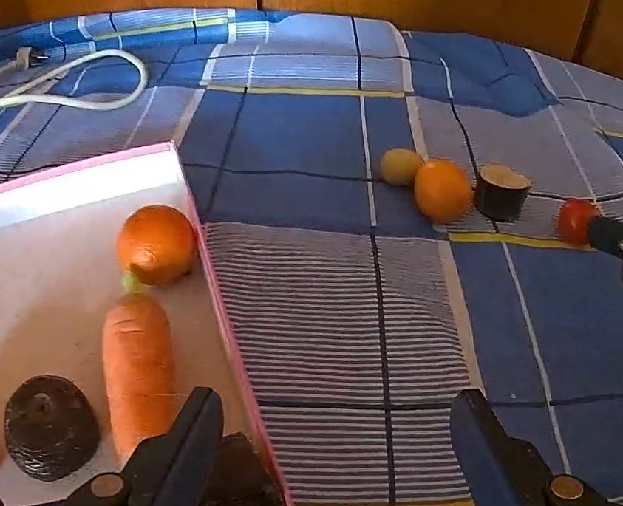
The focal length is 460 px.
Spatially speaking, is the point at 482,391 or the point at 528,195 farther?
the point at 528,195

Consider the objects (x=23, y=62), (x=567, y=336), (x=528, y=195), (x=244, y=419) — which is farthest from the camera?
(x=23, y=62)

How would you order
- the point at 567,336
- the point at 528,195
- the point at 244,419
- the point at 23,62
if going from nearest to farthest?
the point at 244,419 < the point at 567,336 < the point at 528,195 < the point at 23,62

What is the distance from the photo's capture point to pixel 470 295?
22.6 centimetres

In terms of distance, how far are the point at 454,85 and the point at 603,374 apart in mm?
276

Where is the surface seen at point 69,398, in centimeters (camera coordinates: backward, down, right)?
(-15.1, 5.5, -9.4)

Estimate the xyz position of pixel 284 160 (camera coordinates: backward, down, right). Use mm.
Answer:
(-296, -61, -18)

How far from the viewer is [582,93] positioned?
1.282 ft

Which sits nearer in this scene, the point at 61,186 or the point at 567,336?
the point at 567,336

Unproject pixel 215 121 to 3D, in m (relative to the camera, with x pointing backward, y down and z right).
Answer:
(-0.323, -0.098, -0.072)

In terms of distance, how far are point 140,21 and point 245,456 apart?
469 mm

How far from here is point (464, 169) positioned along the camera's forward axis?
0.300 metres

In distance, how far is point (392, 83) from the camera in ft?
1.192

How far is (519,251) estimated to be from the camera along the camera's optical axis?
9.85 inches

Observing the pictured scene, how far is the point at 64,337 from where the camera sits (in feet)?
0.630

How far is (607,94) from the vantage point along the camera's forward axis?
1.308 ft

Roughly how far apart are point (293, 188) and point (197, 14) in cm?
29.4

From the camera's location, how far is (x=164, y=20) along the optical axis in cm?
43.3

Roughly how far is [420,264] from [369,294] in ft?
0.122

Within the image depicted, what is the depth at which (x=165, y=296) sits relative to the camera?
21.1cm

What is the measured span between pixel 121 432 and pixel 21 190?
17.0 cm

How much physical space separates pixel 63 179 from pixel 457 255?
0.766 feet
